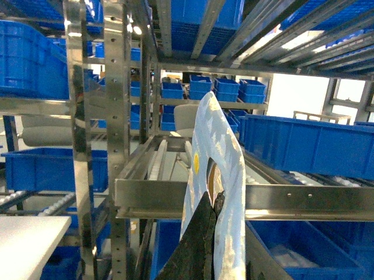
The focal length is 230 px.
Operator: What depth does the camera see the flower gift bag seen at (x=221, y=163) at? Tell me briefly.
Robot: Estimated at 8.5cm.
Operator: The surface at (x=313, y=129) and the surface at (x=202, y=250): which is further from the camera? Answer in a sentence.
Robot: That's the surface at (x=313, y=129).
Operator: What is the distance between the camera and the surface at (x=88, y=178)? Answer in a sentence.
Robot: That's 64.6cm.
